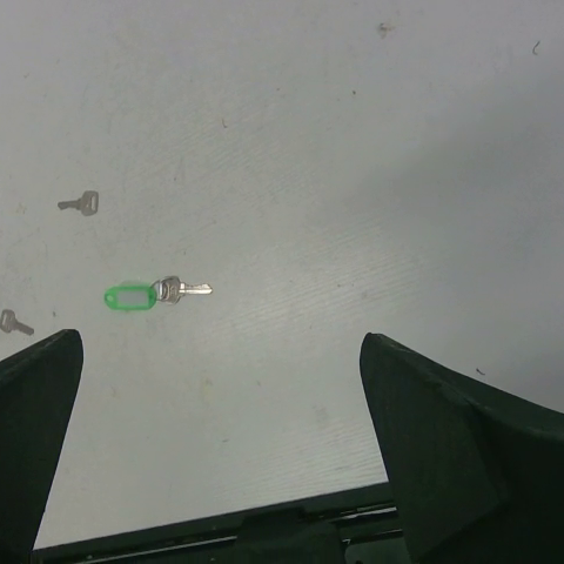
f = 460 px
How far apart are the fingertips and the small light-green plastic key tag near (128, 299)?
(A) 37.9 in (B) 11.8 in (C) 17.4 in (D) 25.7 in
(B)

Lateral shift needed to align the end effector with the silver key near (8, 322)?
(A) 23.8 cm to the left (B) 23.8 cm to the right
(A)

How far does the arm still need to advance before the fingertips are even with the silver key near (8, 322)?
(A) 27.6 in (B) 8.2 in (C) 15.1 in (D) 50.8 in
(B)

